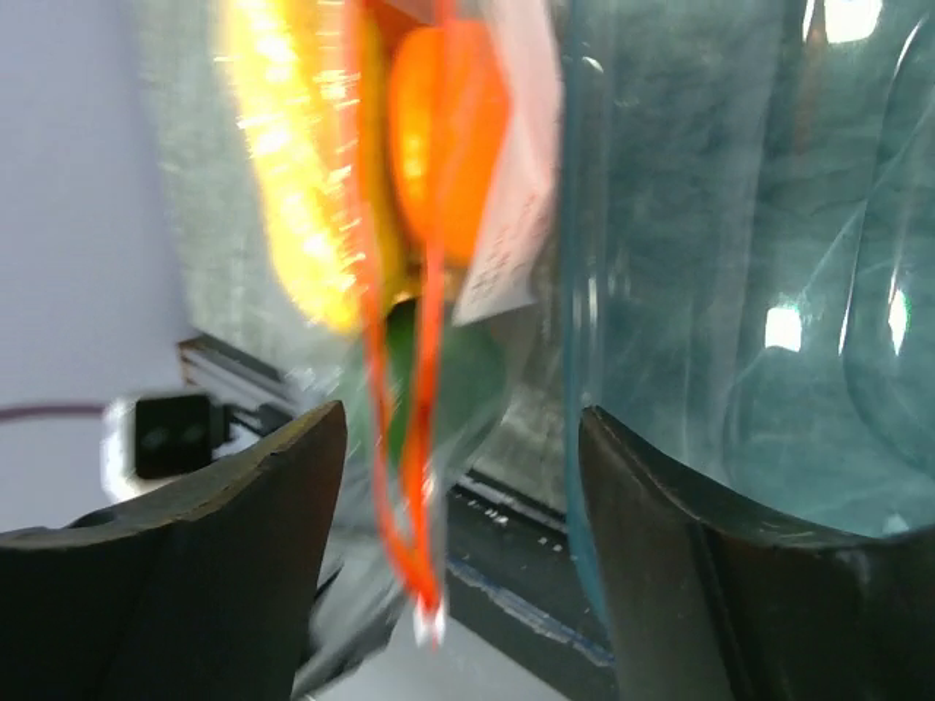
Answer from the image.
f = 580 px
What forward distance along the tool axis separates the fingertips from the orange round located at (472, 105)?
around 8.3 centimetres
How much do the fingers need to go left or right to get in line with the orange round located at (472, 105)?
right by 0.3 centimetres
